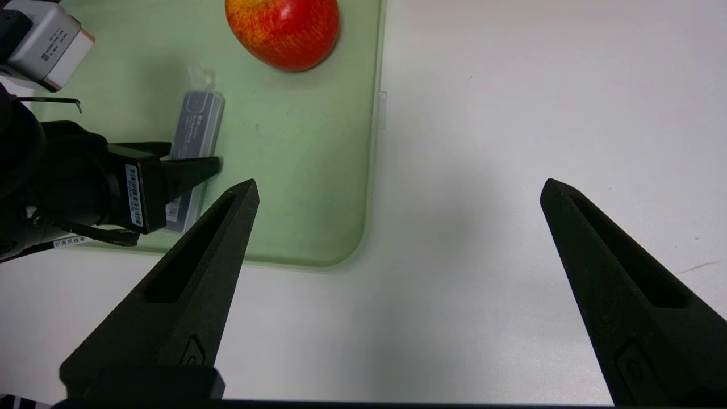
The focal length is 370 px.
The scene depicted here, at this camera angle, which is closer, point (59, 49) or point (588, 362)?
point (59, 49)

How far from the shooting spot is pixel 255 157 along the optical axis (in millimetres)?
309

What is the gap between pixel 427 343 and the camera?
24.7 cm

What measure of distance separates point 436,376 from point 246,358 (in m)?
0.14

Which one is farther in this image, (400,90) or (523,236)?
(400,90)

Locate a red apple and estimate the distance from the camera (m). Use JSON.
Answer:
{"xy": [284, 28], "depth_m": 0.248}

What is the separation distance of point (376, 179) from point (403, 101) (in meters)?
0.06

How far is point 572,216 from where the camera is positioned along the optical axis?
10.0 cm

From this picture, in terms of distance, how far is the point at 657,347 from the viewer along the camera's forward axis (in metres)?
0.07

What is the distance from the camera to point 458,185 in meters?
0.26

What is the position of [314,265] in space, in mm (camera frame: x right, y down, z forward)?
(-39, 44, 279)

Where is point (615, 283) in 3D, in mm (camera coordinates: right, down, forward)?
(54, 17, 80)

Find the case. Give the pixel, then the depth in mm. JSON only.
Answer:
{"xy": [196, 122], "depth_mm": 315}

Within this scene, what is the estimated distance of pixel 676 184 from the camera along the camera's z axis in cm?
22.2

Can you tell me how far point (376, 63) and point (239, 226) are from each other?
22.5 centimetres

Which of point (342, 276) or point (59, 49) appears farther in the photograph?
point (342, 276)

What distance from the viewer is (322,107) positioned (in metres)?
0.30

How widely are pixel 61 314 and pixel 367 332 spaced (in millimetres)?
299

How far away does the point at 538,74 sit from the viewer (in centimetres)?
25.7
